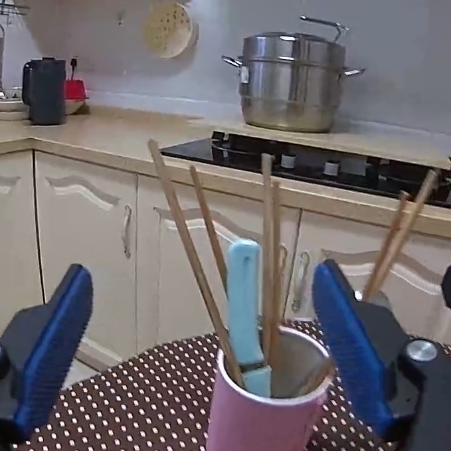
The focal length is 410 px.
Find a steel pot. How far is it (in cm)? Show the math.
Position in the image: (291, 83)
Endpoints: (240, 101), (345, 63)
Apparent span = sqrt((345 - 240)^2 + (101 - 63)^2) = 112 px
Actual span ≈ 29.1 cm
Distance = focal length * actual span / apparent span = 410 * 29.1 / 112 = 106.5 cm
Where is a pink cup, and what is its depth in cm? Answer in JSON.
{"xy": [261, 432], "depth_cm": 22.8}
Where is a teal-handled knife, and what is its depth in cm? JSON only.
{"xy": [244, 292], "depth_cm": 27.2}
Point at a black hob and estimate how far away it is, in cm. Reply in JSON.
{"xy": [317, 166], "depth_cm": 91.6}
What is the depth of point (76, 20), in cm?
176.0
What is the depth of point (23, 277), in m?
1.20
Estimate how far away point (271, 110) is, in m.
1.01
